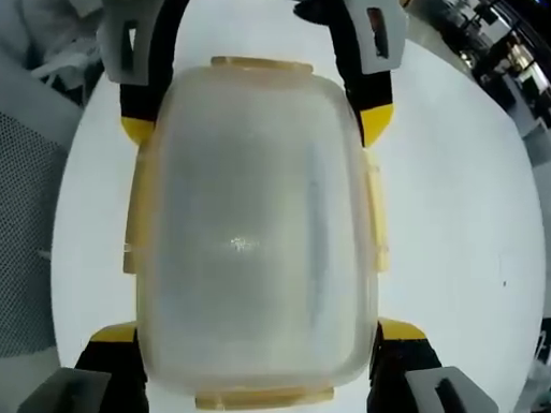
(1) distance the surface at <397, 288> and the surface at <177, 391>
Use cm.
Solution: The distance is about 19.4 centimeters.
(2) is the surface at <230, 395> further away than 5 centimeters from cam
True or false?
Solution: True.
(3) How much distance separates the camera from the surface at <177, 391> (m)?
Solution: Looks like 0.102 meters.
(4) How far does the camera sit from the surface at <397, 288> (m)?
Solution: It's roughly 0.175 meters from the lens.
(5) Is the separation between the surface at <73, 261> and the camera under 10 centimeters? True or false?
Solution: False.
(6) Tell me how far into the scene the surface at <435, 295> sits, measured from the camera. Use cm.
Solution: 18.1 centimeters from the camera.
